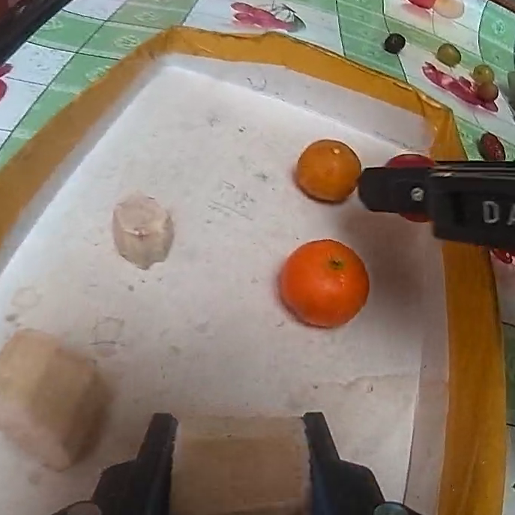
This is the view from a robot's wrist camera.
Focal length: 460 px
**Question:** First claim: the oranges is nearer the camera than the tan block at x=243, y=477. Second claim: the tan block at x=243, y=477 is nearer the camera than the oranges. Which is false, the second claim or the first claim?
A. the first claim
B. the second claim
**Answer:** A

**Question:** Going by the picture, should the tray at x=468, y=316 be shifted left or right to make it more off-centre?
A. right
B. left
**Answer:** A

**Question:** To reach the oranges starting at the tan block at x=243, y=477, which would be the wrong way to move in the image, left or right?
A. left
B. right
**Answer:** A

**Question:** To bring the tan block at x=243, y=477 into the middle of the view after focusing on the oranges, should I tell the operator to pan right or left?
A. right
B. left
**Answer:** B

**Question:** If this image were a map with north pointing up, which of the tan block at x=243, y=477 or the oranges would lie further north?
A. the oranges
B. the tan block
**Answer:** A

